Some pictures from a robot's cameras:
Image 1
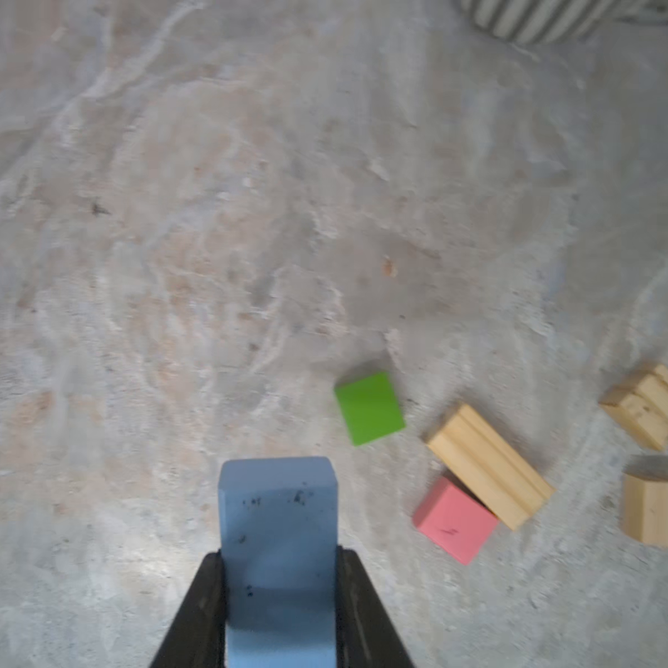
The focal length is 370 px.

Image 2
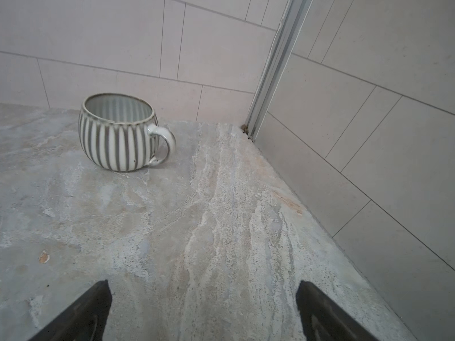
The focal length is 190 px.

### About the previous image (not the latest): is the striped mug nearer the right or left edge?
right

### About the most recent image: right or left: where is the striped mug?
left

